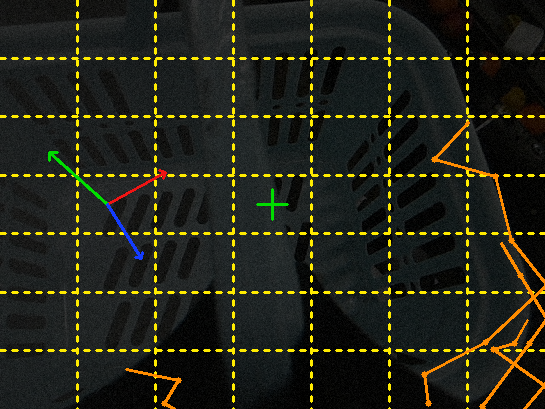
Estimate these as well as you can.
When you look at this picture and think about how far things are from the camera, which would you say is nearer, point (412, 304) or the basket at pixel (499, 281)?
The basket at pixel (499, 281)

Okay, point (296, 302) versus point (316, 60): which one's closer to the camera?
Point (296, 302)

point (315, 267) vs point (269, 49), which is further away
Point (315, 267)

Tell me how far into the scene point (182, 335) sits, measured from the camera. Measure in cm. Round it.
8 cm

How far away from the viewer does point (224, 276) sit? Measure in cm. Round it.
8 cm

